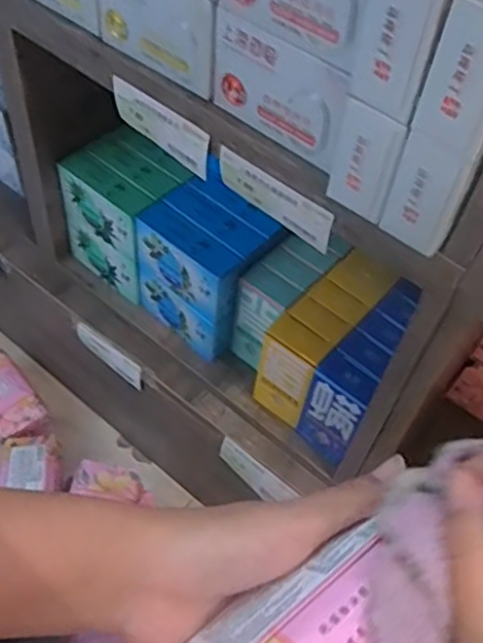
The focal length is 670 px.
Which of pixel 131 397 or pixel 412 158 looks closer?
pixel 412 158

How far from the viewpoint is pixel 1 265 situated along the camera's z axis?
755 millimetres

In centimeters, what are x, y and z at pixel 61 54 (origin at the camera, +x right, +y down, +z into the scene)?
(-13.2, -19.5, 49.2)

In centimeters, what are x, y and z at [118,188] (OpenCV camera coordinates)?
(-11.6, -12.6, 63.4)

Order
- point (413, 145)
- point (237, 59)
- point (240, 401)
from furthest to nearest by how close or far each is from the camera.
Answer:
point (240, 401)
point (237, 59)
point (413, 145)

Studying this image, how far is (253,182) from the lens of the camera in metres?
0.431

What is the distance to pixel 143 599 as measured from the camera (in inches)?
10.22

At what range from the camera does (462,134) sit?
0.988 ft

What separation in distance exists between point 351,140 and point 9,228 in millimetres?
533

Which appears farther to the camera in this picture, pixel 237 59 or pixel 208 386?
pixel 208 386

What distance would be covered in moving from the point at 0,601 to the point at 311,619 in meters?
0.115

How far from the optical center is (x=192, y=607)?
0.875 ft

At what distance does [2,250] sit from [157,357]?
0.756 ft

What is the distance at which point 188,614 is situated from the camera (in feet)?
0.877

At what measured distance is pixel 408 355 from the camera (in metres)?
0.437

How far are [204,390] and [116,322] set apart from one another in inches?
5.21

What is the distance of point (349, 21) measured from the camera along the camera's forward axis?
0.324 m

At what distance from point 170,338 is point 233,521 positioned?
17.05 inches

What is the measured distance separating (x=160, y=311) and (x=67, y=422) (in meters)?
0.277

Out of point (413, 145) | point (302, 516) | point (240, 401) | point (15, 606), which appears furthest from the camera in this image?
point (240, 401)

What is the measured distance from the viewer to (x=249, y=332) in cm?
64.5

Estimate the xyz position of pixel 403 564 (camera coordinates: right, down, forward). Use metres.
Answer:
(0.059, 0.089, 0.244)
